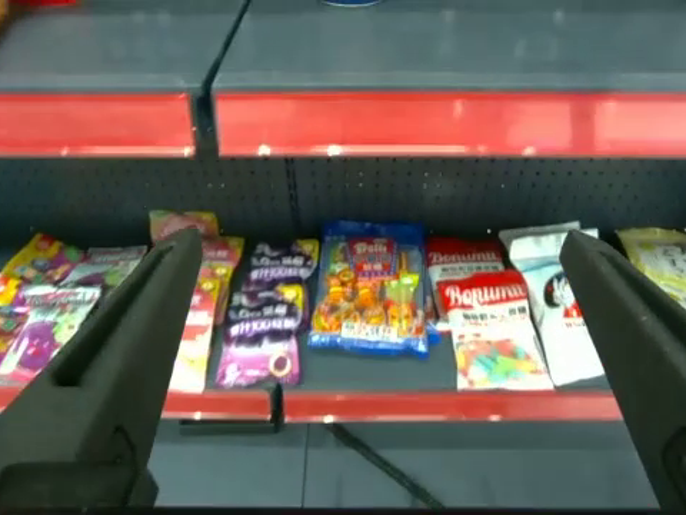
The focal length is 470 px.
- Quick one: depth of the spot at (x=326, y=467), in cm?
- Approximately 88.8 centimetres.
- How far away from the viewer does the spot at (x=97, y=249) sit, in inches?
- Approximately 30.7 inches.
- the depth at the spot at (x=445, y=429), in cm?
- Approximately 94.3 centimetres.
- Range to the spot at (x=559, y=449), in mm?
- Approximately 918 millimetres.
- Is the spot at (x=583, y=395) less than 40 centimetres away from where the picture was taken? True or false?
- False.
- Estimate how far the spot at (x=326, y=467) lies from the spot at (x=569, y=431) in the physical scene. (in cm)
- Approximately 49.9 centimetres.
